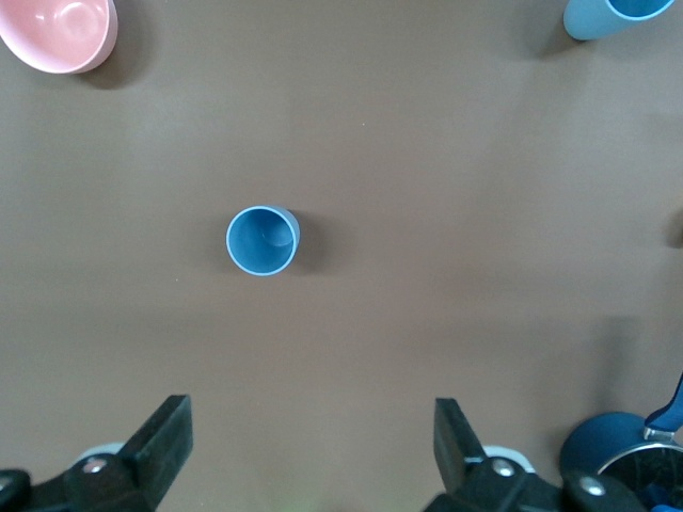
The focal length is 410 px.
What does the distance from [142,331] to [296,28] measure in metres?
0.47

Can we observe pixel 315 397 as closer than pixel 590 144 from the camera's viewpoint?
No

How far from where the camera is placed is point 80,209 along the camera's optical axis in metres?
0.57

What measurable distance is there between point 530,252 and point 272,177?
1.189 ft

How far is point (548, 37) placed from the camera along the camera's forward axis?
1.655 ft

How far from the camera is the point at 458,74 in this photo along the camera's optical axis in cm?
51.6

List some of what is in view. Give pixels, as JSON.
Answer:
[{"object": "glass lid", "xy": [619, 469]}]

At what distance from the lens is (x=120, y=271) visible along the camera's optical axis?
58.5 cm

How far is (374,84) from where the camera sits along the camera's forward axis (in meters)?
0.52

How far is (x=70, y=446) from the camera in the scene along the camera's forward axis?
645 millimetres

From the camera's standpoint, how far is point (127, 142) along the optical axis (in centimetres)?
54.8

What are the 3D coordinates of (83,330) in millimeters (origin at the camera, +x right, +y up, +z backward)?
(-385, -107, -605)

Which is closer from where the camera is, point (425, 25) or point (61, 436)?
point (425, 25)

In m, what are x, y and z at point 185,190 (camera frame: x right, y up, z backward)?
(-0.216, 0.091, -0.558)

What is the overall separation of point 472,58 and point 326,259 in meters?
0.32

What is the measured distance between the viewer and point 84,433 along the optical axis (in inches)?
25.19

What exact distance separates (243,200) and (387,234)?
0.657ft

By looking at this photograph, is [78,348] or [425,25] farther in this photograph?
[78,348]
